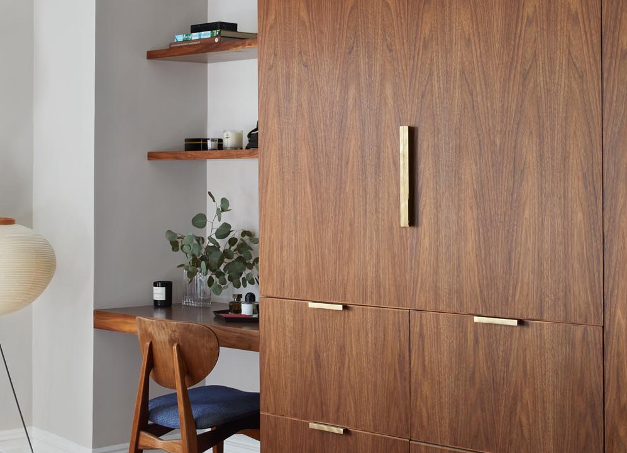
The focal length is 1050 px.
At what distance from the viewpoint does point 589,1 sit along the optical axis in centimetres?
271

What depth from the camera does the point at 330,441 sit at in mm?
3349

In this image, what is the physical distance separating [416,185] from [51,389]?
221 cm

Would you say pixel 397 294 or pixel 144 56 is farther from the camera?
pixel 144 56

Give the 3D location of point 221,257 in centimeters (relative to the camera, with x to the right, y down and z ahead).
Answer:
(-36, 12, 414)

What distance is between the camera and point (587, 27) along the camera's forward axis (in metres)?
2.72

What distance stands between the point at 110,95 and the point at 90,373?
113 cm

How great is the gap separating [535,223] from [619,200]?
9.8 inches

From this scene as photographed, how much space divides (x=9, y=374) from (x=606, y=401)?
279cm

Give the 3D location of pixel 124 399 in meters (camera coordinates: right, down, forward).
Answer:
(-0.78, 0.71, 4.38)

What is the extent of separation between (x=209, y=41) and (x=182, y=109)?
0.51m

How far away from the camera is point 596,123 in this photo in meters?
2.71

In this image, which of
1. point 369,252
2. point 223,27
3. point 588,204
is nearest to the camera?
point 588,204

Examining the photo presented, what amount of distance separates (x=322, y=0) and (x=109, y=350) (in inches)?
70.7

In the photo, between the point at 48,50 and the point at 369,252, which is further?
the point at 48,50

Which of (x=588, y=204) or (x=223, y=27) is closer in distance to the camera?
(x=588, y=204)

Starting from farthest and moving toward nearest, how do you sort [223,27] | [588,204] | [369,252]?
[223,27] → [369,252] → [588,204]

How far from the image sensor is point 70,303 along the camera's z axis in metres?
4.42

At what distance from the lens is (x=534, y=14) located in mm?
2818

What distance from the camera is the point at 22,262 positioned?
395 cm

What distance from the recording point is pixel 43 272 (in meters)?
4.04

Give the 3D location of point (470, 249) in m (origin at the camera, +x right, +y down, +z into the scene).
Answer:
(0.44, 0.06, 2.98)

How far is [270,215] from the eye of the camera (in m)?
3.49
